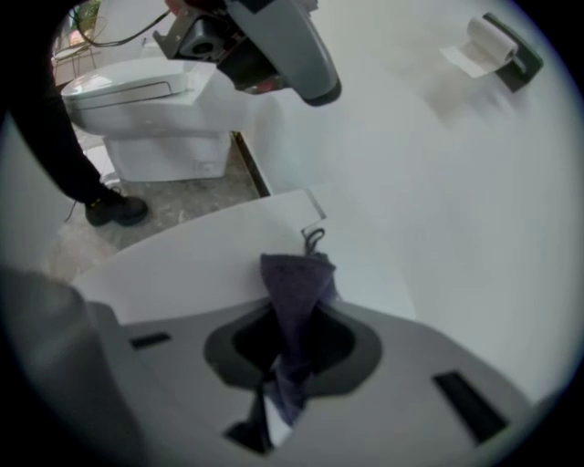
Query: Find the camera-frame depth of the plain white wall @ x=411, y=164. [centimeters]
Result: 25.6 centimeters
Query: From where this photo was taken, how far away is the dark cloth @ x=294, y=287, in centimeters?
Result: 9.2 centimeters
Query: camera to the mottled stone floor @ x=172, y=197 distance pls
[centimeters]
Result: 48.4 centimeters
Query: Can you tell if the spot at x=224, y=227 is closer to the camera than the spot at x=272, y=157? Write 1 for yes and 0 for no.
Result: 1
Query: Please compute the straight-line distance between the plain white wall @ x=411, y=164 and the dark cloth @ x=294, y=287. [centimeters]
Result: 38.5 centimeters
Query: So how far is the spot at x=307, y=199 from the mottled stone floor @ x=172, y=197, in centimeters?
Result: 64.3 centimeters
